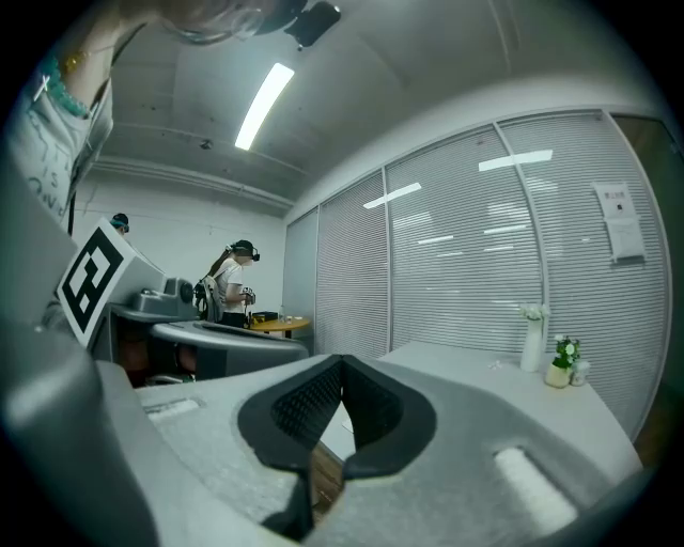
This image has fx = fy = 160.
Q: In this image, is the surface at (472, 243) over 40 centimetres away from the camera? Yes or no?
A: yes
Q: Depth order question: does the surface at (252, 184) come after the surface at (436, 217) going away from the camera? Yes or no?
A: yes
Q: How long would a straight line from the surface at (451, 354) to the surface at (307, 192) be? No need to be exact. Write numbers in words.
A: two hundred ninety-five centimetres
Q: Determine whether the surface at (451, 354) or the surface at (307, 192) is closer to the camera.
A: the surface at (451, 354)
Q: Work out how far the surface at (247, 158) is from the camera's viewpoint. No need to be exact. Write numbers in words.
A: two hundred thirty-four centimetres
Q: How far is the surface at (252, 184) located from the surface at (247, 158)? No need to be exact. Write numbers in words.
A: fifty centimetres
